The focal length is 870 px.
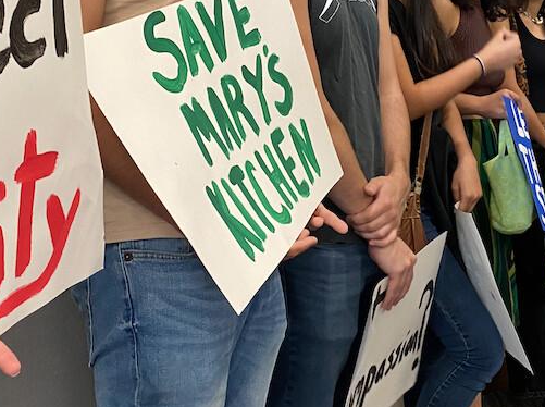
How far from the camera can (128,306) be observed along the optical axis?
104 centimetres

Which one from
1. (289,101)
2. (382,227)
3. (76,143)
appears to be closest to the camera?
(76,143)

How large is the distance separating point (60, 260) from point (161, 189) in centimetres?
16

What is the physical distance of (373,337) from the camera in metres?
1.47

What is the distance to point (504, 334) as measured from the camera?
1.88m

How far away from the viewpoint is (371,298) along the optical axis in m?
1.44

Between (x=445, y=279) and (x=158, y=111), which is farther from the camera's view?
(x=445, y=279)

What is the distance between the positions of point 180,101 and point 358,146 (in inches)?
21.3

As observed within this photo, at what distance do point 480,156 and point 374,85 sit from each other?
2.85ft

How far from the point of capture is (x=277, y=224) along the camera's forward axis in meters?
1.10

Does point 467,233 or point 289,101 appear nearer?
point 289,101

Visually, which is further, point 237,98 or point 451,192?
point 451,192

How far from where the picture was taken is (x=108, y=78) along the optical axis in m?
0.88

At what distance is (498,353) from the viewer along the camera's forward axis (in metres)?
1.86

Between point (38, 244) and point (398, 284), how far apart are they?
841mm

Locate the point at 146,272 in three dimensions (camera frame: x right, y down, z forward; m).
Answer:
(-0.15, 0.08, 1.04)

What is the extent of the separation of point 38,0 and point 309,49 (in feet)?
2.13

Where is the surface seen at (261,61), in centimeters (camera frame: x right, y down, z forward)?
(-1, -18, 109)

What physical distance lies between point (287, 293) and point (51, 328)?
0.38 m

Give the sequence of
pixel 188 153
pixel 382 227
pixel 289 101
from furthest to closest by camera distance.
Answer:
pixel 382 227 → pixel 289 101 → pixel 188 153

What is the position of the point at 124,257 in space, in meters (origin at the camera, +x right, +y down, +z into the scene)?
(-0.17, 0.06, 1.04)

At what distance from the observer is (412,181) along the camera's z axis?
70.7 inches

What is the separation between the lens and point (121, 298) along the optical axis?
3.44 feet
